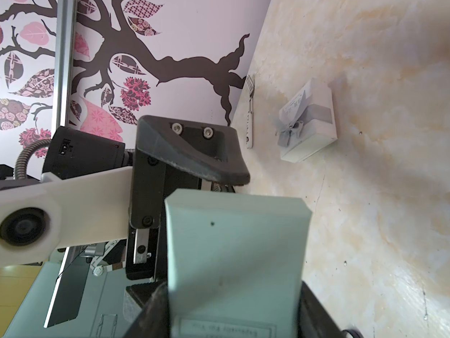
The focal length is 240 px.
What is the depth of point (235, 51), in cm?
67.9
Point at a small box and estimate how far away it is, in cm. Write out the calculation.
Location: (307, 117)
Endpoints: (281, 122), (334, 116)
Size in pixels = sqrt((334 - 281)**2 + (122 - 116)**2) = 53 px
Actual size ~ 6.6 cm
Depth = focal length * actual size / size in pixels = 240 * 6.6 / 53 = 29.9 cm
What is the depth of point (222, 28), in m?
0.649
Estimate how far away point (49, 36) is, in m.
0.565
